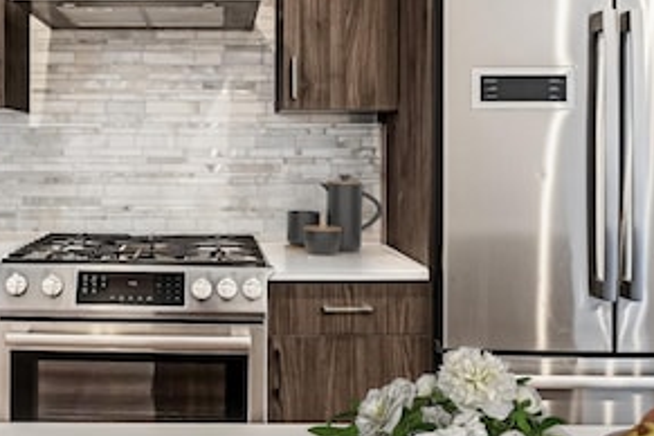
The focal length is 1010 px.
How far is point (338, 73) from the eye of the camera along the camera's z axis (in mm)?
3372

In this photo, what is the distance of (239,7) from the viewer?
130 inches

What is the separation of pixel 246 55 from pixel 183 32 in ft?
0.81

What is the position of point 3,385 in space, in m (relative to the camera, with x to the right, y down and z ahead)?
(-0.94, 0.49, 2.90)

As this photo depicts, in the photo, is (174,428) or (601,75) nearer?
(174,428)

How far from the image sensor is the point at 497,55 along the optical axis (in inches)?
115

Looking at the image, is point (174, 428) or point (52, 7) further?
point (52, 7)

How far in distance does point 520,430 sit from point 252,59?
279 cm

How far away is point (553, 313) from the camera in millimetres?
2961

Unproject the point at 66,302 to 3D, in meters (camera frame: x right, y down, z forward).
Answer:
(-0.76, 0.25, 2.90)

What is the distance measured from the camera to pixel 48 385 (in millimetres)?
2911

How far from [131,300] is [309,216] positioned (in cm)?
85

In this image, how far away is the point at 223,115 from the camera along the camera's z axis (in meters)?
3.71

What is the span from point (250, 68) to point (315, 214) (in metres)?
0.60

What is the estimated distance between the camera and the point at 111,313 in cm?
292

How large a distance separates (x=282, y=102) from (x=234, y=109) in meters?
0.38

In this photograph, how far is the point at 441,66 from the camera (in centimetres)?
298

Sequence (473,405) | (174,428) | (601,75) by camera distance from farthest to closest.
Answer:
(601,75)
(174,428)
(473,405)

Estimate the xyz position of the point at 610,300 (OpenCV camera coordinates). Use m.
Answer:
(0.76, 0.22, 2.94)

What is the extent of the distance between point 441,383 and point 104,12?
255 cm

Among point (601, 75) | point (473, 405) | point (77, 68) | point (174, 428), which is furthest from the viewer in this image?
point (77, 68)

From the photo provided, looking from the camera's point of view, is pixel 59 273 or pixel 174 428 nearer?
pixel 174 428

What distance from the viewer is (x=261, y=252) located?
3.28 meters
